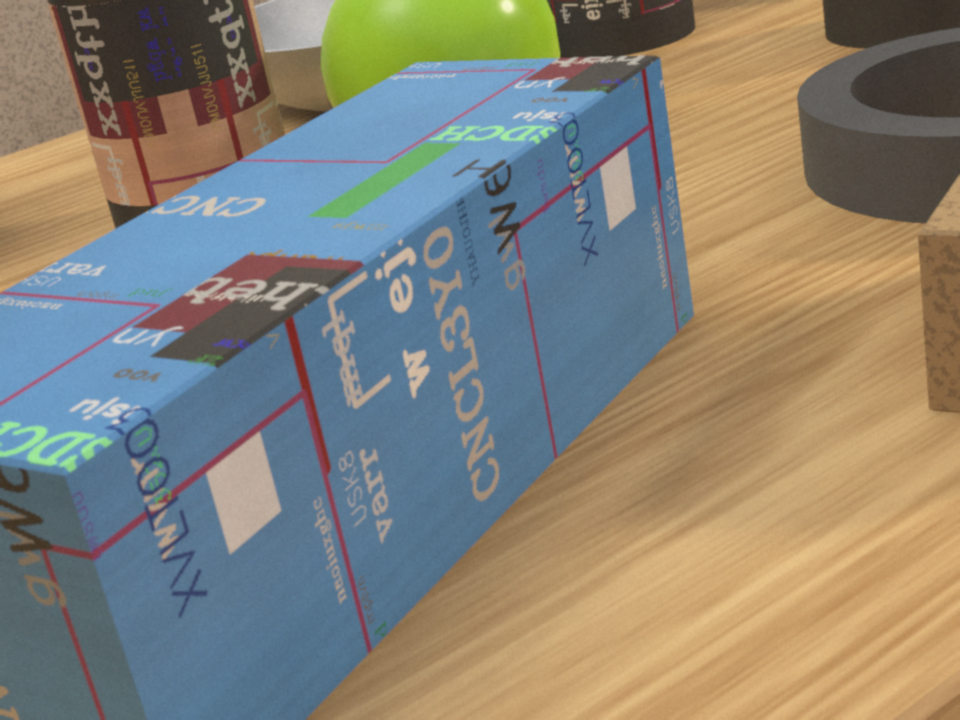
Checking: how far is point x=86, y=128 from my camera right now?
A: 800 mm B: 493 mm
B
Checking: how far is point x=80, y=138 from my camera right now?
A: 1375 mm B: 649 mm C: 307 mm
B
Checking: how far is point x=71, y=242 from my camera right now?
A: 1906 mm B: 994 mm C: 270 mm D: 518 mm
D
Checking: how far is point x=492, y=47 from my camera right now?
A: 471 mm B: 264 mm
A
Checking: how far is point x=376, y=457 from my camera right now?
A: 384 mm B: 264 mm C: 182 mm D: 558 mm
B
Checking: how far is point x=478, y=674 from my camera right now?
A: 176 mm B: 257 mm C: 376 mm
B
